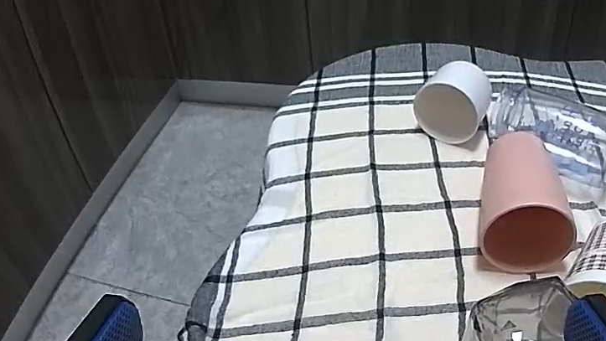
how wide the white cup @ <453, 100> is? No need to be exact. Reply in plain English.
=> 7 cm or so.
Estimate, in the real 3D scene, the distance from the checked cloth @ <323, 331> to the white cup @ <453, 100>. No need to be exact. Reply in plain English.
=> I'd say 25 cm.
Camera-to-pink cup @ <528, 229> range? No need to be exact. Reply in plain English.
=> Close to 40 cm.
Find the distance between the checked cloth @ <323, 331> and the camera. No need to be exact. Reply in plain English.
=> Somewhere near 36 cm.
